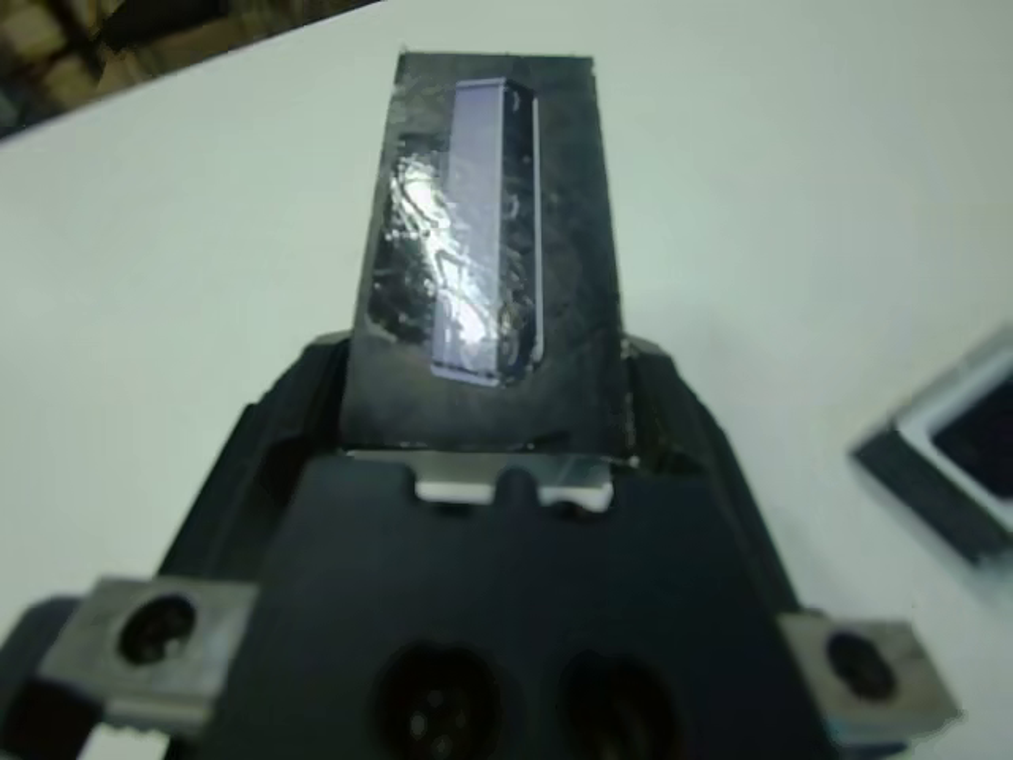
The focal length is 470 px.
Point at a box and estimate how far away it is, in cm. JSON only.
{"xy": [486, 336], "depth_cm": 9.1}
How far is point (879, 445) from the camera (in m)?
0.178
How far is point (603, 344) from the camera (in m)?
0.090
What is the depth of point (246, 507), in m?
0.067
